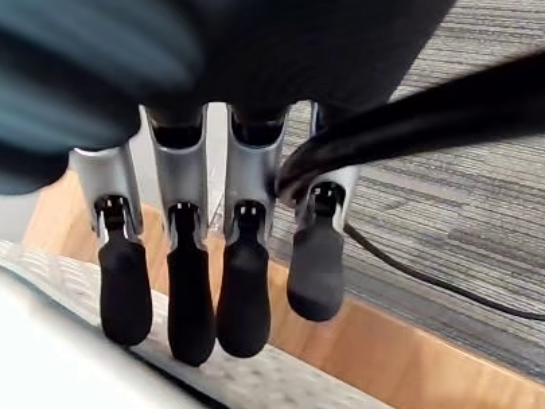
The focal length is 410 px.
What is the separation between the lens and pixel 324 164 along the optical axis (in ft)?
0.23

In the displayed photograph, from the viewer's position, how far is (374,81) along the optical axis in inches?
2.64

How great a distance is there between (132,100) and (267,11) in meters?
0.02

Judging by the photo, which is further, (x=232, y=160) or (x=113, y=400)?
(x=232, y=160)

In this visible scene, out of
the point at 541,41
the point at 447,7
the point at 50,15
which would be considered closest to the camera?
the point at 50,15

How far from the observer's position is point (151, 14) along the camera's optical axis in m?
0.04

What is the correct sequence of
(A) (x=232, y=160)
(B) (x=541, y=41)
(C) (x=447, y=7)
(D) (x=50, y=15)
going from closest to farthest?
(D) (x=50, y=15) → (C) (x=447, y=7) → (A) (x=232, y=160) → (B) (x=541, y=41)

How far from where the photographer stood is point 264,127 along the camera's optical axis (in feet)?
0.28

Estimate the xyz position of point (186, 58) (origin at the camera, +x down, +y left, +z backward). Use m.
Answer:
(-0.018, 0.011, -0.050)

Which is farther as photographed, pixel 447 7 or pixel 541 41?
pixel 541 41

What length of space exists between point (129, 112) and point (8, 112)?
0.01 meters

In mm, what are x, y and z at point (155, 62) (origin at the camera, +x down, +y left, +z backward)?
(-17, 14, -48)

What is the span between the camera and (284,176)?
0.275 feet

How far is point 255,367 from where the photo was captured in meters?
0.11

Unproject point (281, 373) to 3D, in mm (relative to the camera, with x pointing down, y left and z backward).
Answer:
(50, -3, -119)

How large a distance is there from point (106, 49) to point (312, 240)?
0.08 meters

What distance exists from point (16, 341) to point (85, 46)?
0.04 metres

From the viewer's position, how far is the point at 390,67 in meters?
0.07

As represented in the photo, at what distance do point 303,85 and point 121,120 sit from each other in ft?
0.09

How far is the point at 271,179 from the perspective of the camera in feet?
0.33

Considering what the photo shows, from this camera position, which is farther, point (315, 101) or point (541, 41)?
point (541, 41)

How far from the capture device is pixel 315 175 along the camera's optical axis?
2.98 inches
